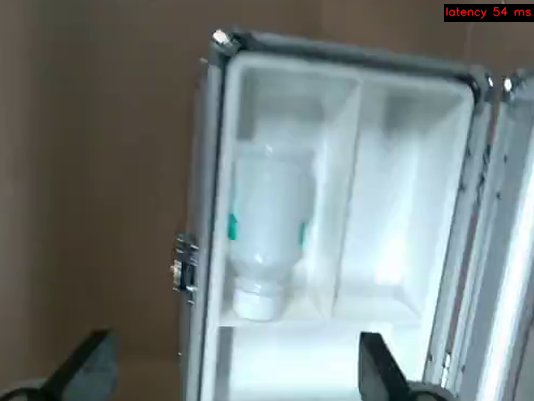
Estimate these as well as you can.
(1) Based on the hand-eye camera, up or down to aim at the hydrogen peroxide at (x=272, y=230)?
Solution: up
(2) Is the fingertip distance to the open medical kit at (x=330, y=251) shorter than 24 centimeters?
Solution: yes
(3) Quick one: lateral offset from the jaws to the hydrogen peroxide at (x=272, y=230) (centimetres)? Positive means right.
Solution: 1.3
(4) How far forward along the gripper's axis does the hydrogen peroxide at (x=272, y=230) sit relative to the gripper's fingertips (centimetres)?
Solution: 6.9
